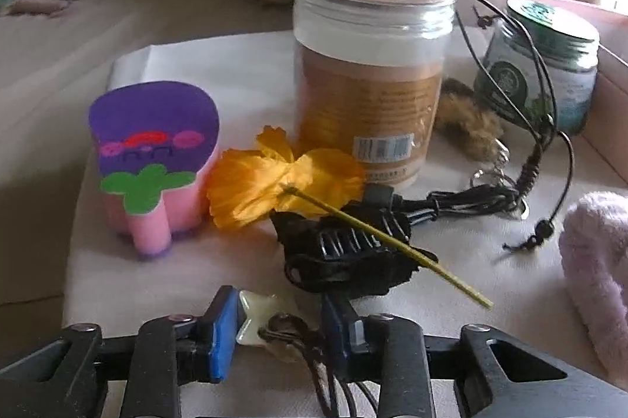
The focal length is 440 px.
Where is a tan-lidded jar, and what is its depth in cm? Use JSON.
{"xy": [371, 40], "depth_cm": 16.7}
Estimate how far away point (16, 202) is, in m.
0.404
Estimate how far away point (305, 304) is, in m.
0.171
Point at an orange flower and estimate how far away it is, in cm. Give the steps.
Location: (247, 183)
Opposite edges: (208, 185), (354, 158)
Span in pixels = sqrt((354 - 208)^2 + (185 - 158)^2) = 148 px
Physical span ≈ 6.8 cm
Distance from the camera = focal length * physical span / span in pixels = 440 * 6.8 / 148 = 20.2 cm
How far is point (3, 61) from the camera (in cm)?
53.8
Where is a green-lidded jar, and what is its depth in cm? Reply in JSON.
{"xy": [568, 40], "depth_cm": 20.9}
